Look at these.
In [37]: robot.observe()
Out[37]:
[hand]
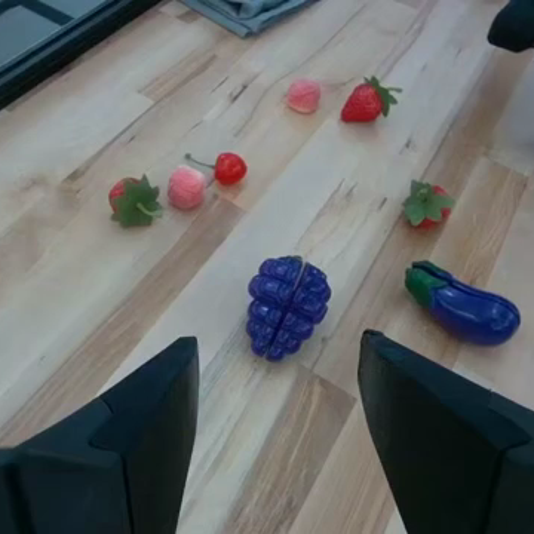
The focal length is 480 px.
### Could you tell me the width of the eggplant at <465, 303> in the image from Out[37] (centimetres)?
roughly 3.2 centimetres

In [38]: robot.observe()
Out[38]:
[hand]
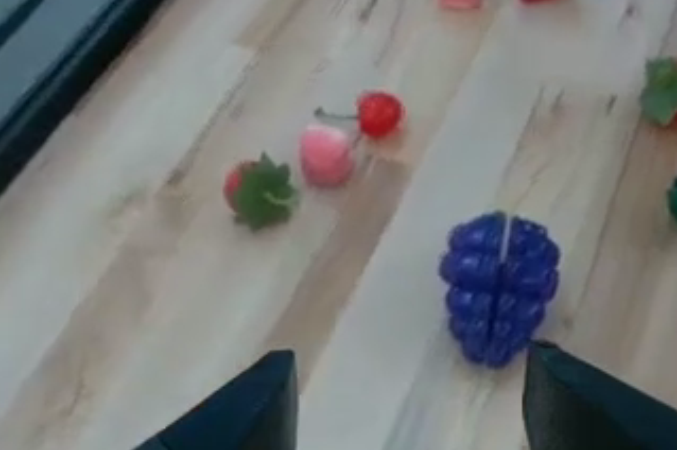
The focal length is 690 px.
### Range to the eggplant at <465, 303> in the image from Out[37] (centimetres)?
roughly 30.4 centimetres

